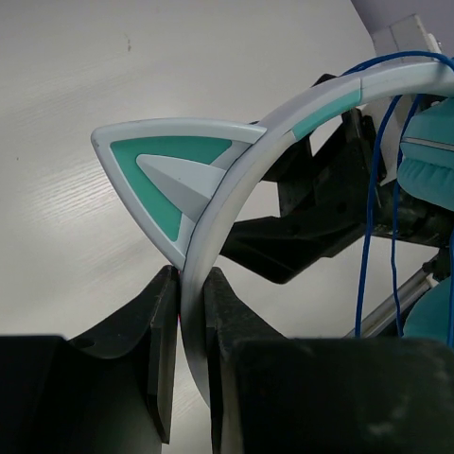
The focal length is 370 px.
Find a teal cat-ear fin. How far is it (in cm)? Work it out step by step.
Pixel: (166, 165)
Opposite edges: (104, 127), (213, 193)
Apparent span = sqrt((213 - 104)^2 + (193 - 127)^2) = 127 px
Actual span: about 3.8 cm
Depth = focal length * actual span / apparent span = 370 * 3.8 / 127 = 11.1 cm
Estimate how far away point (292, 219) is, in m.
0.231
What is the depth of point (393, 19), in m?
0.651
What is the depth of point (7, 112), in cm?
43.1
